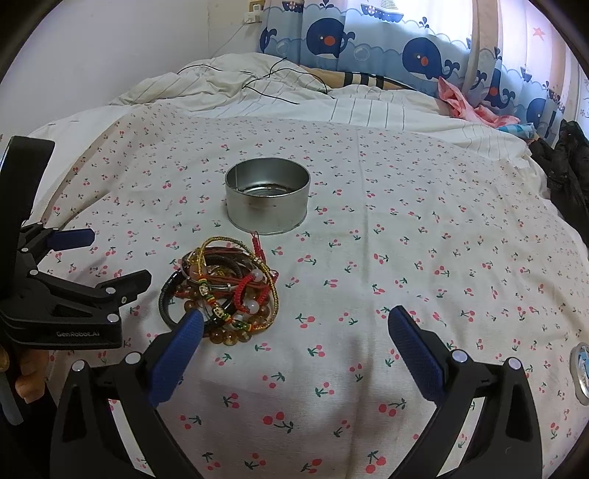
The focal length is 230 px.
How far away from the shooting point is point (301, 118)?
0.569 m

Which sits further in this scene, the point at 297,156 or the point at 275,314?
the point at 297,156

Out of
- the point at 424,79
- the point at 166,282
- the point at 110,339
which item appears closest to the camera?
the point at 110,339

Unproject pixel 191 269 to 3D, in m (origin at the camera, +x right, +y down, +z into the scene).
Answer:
(-0.084, 0.018, 0.169)

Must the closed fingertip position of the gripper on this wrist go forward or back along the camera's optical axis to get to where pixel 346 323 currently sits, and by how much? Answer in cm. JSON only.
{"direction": "forward", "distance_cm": 3.4}

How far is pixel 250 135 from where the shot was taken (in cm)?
42.4

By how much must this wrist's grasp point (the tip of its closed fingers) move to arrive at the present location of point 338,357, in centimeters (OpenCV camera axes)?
(2.8, 3.9, 1.1)

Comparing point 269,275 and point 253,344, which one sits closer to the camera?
point 253,344

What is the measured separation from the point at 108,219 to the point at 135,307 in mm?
217

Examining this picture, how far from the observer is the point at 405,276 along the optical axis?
211mm

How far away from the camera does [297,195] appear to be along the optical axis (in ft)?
0.750

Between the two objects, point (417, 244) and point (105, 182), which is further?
point (105, 182)

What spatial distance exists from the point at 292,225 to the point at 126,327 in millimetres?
199

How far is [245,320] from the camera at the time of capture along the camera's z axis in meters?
0.160

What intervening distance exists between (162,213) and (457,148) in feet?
2.277

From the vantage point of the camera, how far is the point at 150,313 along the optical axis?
6.16 inches

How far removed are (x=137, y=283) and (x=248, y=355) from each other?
97mm

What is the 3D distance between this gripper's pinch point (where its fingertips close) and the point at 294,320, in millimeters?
49

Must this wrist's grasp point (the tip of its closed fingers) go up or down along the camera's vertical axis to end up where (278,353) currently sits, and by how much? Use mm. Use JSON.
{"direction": "down", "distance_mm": 38}

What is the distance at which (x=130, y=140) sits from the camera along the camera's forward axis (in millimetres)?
368

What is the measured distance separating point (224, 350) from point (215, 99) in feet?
2.843

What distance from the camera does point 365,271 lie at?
0.209 meters

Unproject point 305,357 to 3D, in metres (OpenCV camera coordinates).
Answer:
(0.006, 0.075, 0.143)

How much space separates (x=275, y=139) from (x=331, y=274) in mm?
340

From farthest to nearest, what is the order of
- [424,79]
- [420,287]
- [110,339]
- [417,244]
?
[424,79], [417,244], [420,287], [110,339]

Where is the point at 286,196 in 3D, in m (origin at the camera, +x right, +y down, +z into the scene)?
(-0.010, -0.050, 0.221)

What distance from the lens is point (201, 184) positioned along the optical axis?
30.9cm
